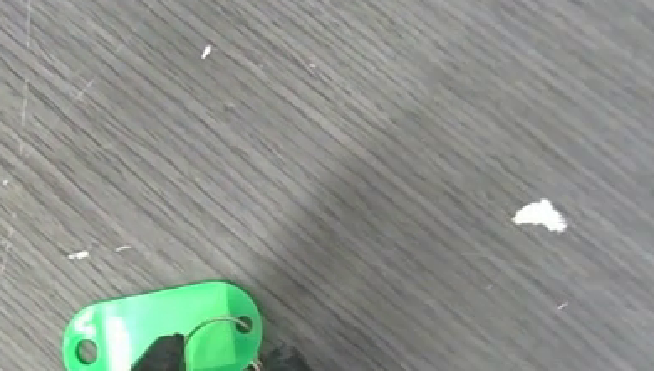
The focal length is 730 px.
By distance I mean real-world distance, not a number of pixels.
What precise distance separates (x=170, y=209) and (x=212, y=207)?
0.010 meters

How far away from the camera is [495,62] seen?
16.6 centimetres

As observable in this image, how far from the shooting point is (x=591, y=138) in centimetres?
16.3

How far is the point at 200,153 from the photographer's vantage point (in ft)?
0.552

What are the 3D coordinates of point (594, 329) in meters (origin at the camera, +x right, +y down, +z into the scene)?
(0.056, 0.031, 0.159)

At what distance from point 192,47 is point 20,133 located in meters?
0.047

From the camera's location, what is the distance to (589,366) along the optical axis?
0.518 feet

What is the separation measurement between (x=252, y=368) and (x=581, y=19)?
103 millimetres

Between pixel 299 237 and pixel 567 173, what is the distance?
59 millimetres

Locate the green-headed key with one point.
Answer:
(146, 334)

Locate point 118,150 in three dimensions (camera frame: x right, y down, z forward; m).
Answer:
(-0.050, -0.008, 0.170)

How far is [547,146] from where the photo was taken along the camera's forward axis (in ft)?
0.536

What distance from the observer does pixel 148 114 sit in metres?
0.170

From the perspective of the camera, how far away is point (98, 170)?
0.556 ft

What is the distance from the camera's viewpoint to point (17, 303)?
0.549 ft
